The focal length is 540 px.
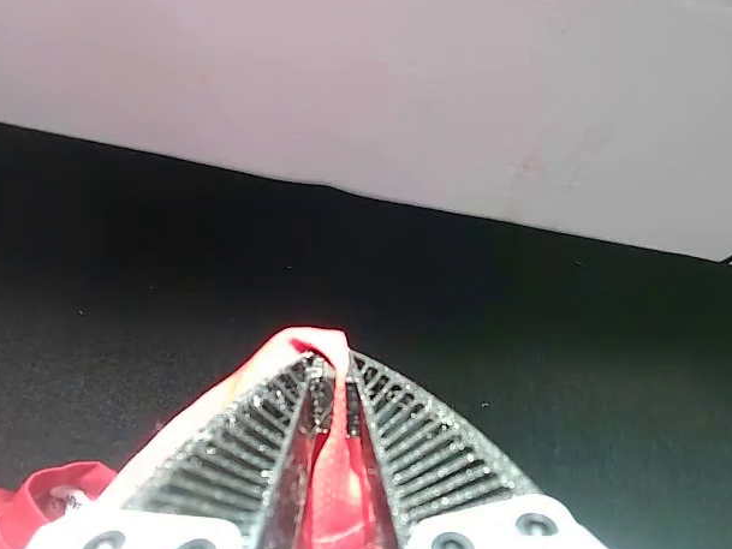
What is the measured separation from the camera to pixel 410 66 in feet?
1.000

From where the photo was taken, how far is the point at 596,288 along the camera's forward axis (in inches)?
16.40

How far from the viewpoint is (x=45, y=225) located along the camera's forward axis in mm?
323

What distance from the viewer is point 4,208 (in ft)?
1.053

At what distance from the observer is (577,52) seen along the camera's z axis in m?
0.295

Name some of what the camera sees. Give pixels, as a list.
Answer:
- shirt (307,340)

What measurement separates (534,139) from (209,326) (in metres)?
0.234

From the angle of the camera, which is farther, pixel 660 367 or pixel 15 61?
pixel 660 367

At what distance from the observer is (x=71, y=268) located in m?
0.315

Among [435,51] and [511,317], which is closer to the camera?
[435,51]

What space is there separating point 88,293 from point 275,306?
0.105m

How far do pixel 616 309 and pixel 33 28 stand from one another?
0.414 m

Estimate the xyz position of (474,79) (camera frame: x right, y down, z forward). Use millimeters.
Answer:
(62, -111, 312)

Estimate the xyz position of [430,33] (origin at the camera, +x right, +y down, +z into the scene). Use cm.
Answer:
(3.4, -12.6, 28.5)

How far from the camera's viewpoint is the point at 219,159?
0.369 m

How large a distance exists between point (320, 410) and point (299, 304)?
0.223m

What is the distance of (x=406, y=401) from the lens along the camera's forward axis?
11.1 centimetres
